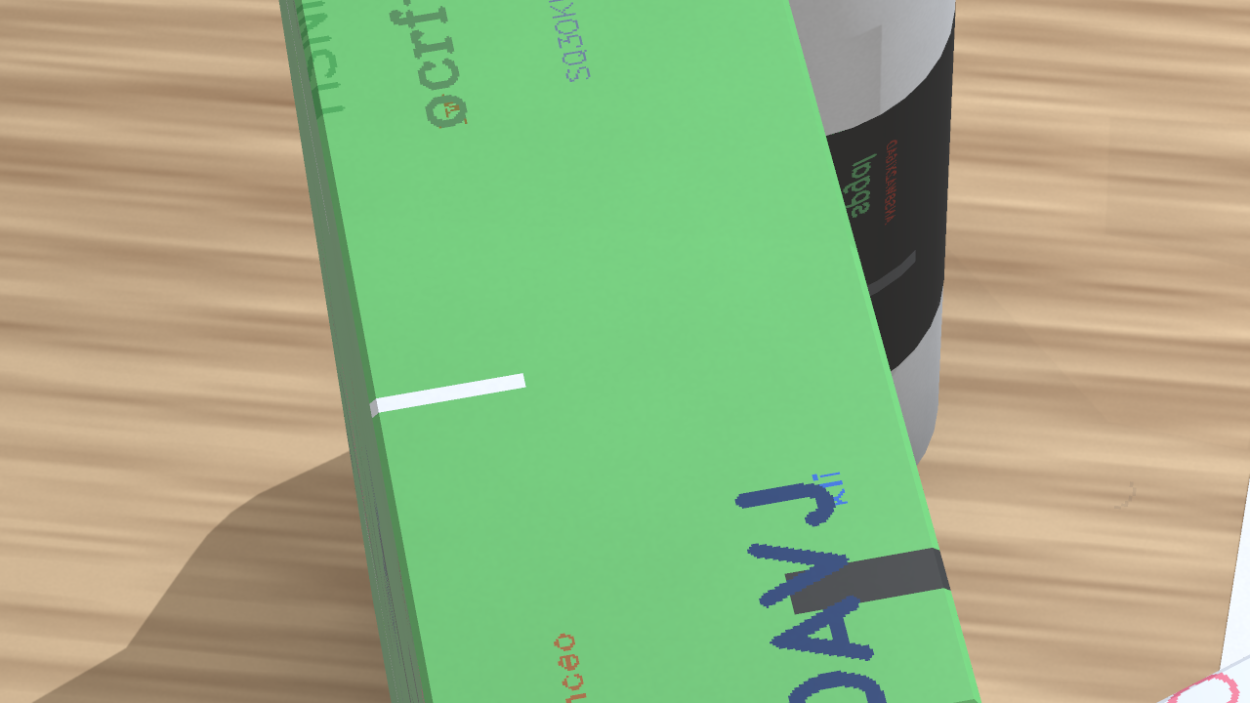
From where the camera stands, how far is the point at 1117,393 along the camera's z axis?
31.30 inches

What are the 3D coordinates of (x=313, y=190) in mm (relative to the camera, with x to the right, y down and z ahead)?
(-45, -23, 613)

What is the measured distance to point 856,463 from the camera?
17.95 inches

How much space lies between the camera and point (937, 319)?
0.762 metres

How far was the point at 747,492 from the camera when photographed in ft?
1.490

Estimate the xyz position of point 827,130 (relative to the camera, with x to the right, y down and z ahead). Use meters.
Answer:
(0.033, -0.036, 0.686)

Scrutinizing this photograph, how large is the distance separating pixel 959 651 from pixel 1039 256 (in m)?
0.379

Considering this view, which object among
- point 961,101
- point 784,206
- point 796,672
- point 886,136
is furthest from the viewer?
point 961,101

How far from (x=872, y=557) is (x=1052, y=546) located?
33.2 centimetres

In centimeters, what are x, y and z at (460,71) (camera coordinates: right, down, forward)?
(-1.9, -3.2, 48.9)

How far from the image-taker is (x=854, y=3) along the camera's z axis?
0.666 metres

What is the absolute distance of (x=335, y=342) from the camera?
0.667m

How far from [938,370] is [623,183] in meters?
0.310

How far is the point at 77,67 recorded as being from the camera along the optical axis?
2.789 ft

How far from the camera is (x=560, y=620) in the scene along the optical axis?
446 mm

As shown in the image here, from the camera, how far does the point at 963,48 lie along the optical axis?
2.772 ft

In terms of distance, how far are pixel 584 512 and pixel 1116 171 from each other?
1.275 ft

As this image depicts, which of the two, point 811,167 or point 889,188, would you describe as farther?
point 889,188

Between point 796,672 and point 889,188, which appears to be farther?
point 889,188

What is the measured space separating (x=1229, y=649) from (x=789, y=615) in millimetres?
330

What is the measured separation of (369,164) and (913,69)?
22.0cm

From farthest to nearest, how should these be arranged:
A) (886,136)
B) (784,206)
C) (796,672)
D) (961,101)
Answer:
1. (961,101)
2. (886,136)
3. (784,206)
4. (796,672)
